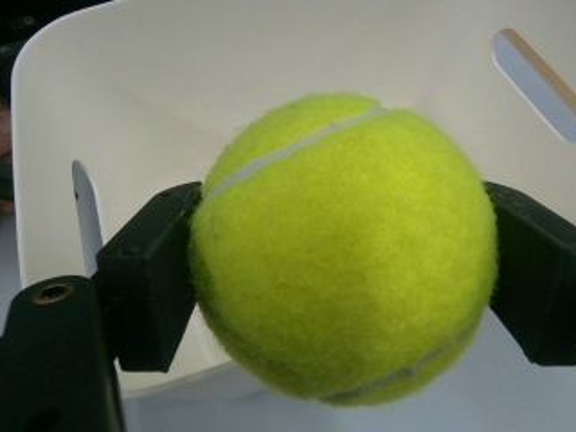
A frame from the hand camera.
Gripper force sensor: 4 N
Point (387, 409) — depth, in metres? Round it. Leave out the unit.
0.23
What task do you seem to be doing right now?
Moving a ball into or out of a bin
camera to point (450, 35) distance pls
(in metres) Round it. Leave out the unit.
0.26
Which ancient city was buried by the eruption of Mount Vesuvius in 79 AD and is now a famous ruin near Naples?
The city was Pompeii.
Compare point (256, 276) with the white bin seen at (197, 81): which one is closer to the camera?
point (256, 276)
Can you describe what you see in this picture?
A fuzzy yellow-green tennis ball is held between two black gripper fingers, with a white plastic container with slotted openings behind it.
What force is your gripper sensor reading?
4 N
